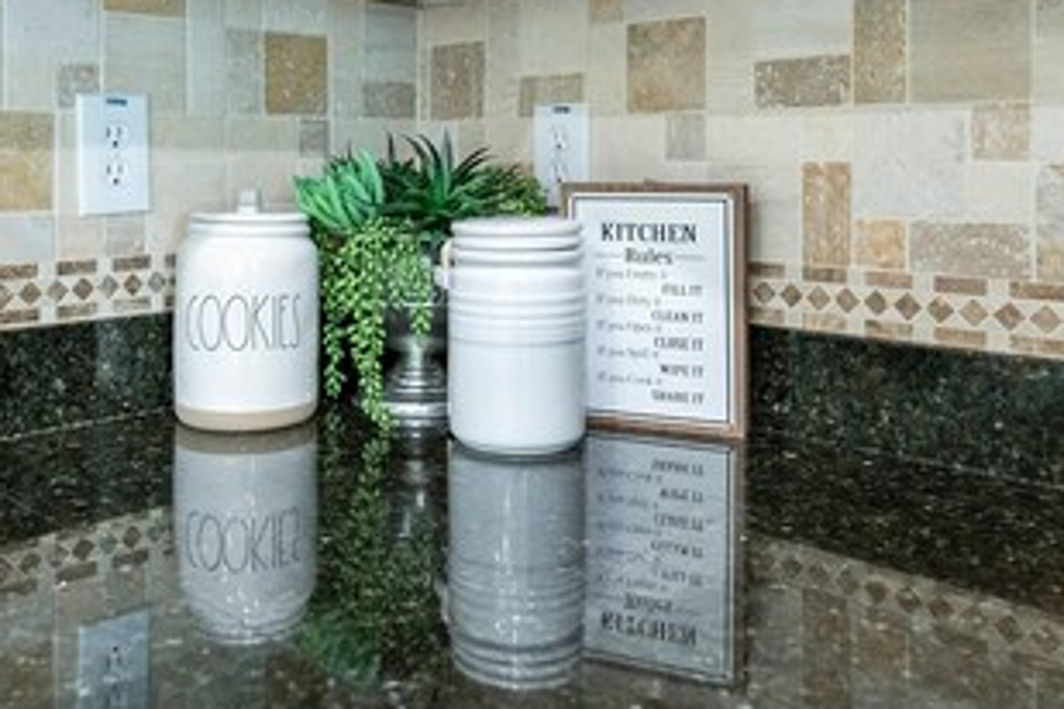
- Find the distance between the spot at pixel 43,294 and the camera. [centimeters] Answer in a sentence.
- The spot at pixel 43,294 appears at a camera distance of 121.7 cm.
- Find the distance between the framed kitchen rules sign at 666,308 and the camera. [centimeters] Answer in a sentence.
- The framed kitchen rules sign at 666,308 appears at a camera distance of 120.7 cm.
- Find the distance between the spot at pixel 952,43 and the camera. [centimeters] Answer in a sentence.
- The spot at pixel 952,43 appears at a camera distance of 109.6 cm.
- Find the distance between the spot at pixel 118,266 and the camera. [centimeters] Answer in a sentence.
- The spot at pixel 118,266 appears at a camera distance of 126.9 cm.
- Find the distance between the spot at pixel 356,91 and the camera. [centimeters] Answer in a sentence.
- The spot at pixel 356,91 appears at a camera distance of 146.8 cm.
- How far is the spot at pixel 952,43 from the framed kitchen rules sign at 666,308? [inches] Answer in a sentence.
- The actual distance between the spot at pixel 952,43 and the framed kitchen rules sign at 666,308 is close to 13.0 in.
